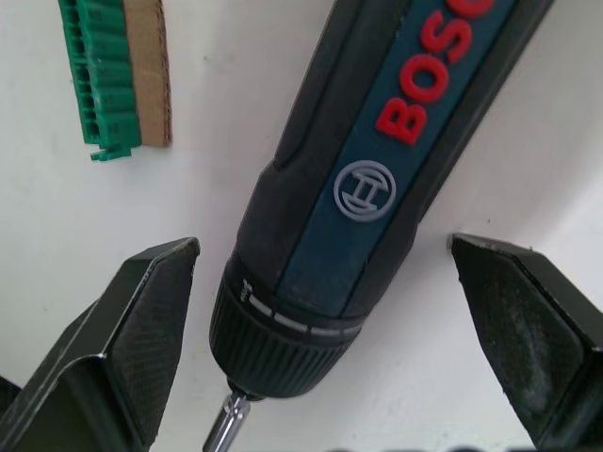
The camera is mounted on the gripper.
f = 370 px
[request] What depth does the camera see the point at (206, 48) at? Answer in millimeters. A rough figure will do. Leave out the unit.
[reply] 100
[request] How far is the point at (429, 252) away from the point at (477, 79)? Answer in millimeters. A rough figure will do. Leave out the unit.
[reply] 50
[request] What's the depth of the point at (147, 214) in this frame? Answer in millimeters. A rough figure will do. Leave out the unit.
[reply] 128
